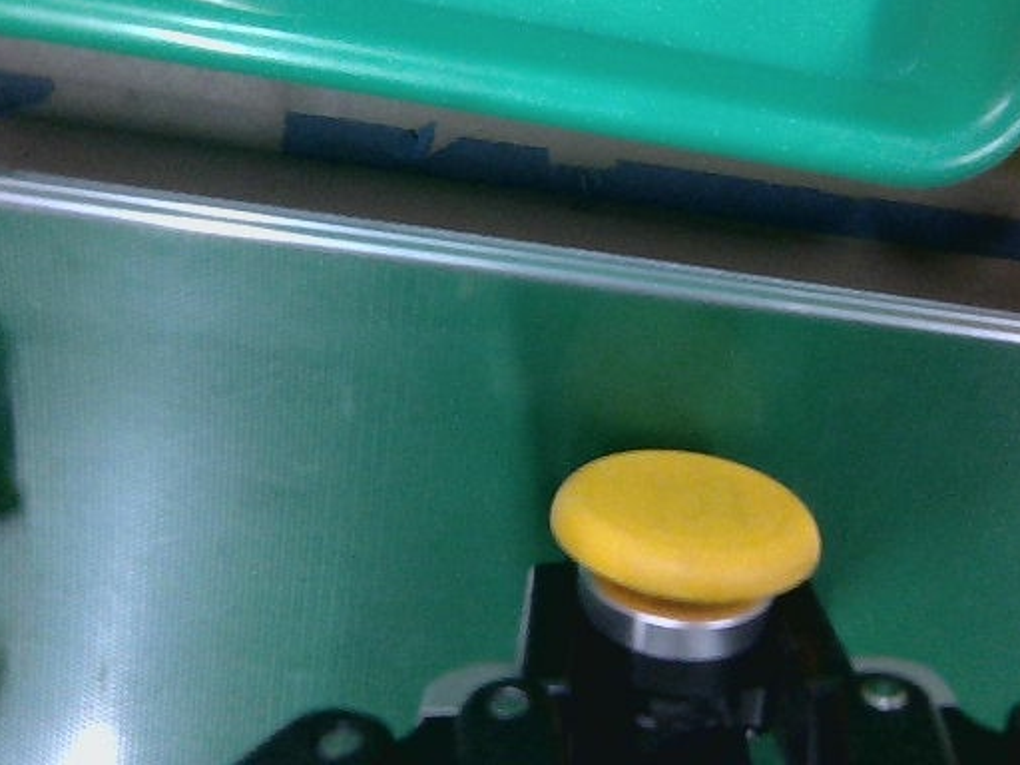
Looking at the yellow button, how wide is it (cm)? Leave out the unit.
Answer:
4.0
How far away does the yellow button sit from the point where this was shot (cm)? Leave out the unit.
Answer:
13.5
